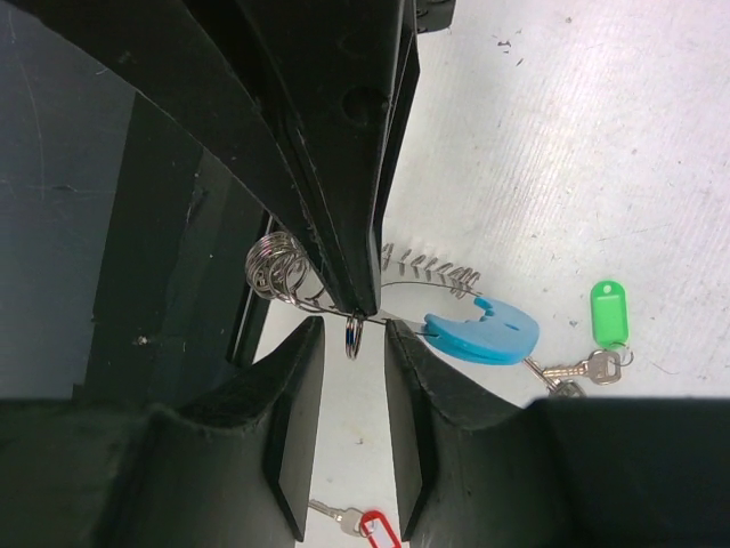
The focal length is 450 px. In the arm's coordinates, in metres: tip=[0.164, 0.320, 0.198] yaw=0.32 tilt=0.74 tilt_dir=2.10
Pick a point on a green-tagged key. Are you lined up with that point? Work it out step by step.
Green-tagged key: pixel (609, 311)
Spot straight below the gripper: (353, 329)
Offset right in the image ≈ 0.145 m
Offset up in the image ≈ -0.031 m (measured in the arm's xy plane; from this camera angle, the point appears above the landing spot)
Image right, in the arm's axes = (cos(yaw), sin(yaw)) = (cos(0.32), sin(0.32)) = (0.949, 0.315)
Image up, in the arm's axes = (-sin(yaw), cos(yaw)) = (-0.315, 0.949)
Move = offset right × image right + offset up × image up = 0.145 × (0.949, 0.315) + (-0.031) × (-0.315, 0.949) = (0.147, 0.016) m
Target = tip + move = (0.164, 0.320) + (0.147, 0.016) = (0.311, 0.336) m
Length of the move = √(0.147² + 0.016²) = 0.148 m
Lined up (within 0.02 m)? 0.148 ≥ 0.02, so no
